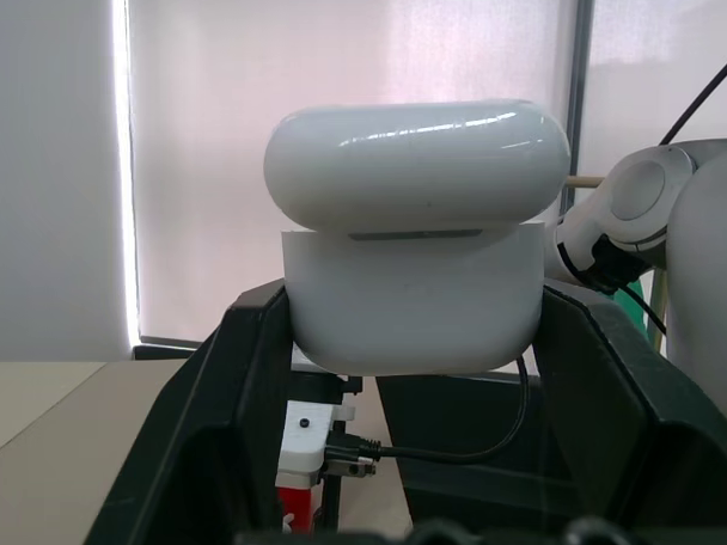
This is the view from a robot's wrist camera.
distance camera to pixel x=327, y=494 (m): 0.29
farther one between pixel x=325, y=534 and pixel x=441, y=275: pixel x=441, y=275
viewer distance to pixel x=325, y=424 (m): 0.27
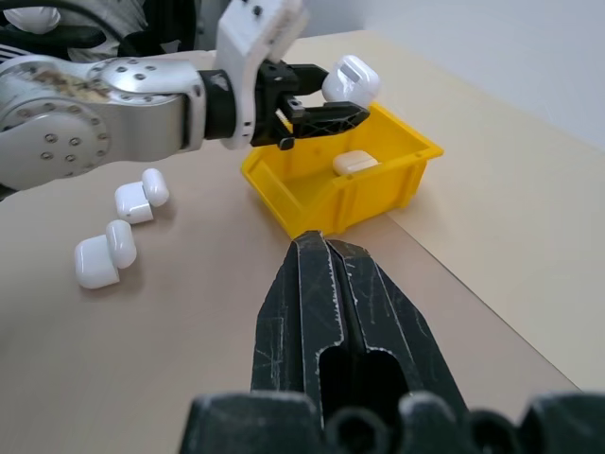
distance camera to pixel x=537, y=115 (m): 0.60
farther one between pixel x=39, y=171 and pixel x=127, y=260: pixel x=127, y=260
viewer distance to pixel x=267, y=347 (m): 0.06
